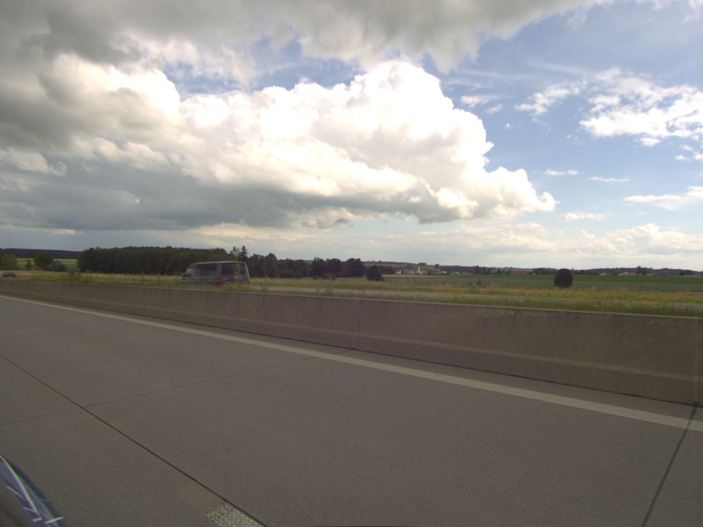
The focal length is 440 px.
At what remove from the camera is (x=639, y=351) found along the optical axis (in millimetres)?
4954

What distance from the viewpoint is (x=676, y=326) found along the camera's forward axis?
477cm

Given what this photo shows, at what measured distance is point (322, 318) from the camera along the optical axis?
8617 mm

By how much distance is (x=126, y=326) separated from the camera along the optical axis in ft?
38.5

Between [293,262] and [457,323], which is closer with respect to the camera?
[457,323]

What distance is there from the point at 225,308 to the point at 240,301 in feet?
2.20

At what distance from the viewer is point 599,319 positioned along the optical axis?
530 centimetres

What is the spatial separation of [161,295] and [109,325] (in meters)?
2.05

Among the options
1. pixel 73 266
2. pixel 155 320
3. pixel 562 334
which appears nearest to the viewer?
pixel 562 334

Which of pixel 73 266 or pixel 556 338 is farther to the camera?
pixel 73 266

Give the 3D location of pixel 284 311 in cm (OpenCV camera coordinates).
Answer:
(-143, 101, 951)

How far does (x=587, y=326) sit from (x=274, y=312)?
20.8ft

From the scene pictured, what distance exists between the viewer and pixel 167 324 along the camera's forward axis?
38.7 feet

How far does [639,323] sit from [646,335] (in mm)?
147

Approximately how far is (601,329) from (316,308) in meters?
5.17

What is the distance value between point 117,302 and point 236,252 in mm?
6595

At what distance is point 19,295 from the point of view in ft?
86.3

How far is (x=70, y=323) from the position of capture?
41.1ft

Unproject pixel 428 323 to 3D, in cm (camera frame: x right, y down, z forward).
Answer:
(123, 93, 696)

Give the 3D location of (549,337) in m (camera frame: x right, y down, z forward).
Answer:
(2.60, 0.95, 5.65)

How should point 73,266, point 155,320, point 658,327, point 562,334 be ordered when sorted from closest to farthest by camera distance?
point 658,327 → point 562,334 → point 155,320 → point 73,266

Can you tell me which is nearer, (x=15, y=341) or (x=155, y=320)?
(x=15, y=341)

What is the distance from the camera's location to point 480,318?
635cm
